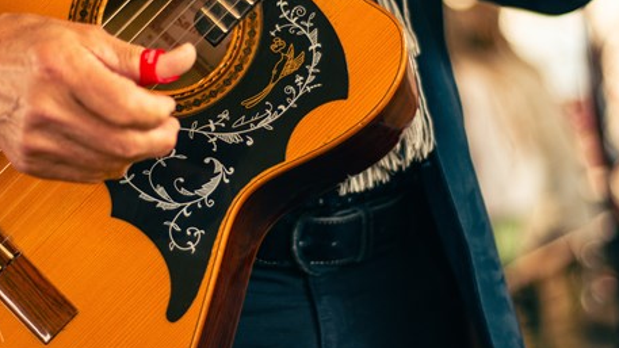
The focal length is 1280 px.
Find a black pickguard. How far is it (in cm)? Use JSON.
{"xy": [232, 141], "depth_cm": 82.4}
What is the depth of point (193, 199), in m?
0.819
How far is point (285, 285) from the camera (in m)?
0.964
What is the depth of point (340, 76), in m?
0.825
